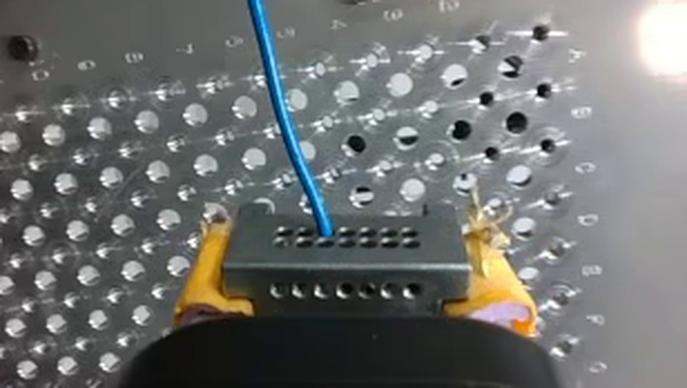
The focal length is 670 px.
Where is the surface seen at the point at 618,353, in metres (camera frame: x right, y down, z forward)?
(0.108, 0.062, 0.261)

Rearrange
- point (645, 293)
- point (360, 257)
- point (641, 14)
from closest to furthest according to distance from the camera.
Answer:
point (360, 257) → point (641, 14) → point (645, 293)

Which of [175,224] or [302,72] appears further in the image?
[175,224]

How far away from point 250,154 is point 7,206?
10.9cm

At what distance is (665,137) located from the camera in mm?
239

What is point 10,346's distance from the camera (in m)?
0.299

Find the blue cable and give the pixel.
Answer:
[277,101]

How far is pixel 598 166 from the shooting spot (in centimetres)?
24.5

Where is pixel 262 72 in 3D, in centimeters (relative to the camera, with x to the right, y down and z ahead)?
(-3.1, -4.6, 25.4)

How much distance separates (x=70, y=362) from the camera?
29.7 cm

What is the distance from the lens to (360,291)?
0.115 meters

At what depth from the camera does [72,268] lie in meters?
0.285

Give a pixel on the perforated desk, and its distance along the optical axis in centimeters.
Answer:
(41, 188), 27.8 centimeters

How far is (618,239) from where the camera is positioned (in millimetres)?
250

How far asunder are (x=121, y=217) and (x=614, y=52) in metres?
0.200

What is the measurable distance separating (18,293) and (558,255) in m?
0.228

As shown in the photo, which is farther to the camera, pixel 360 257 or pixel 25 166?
pixel 25 166

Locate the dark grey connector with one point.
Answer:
(342,253)

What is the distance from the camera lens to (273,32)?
249mm

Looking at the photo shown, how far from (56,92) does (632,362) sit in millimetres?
250
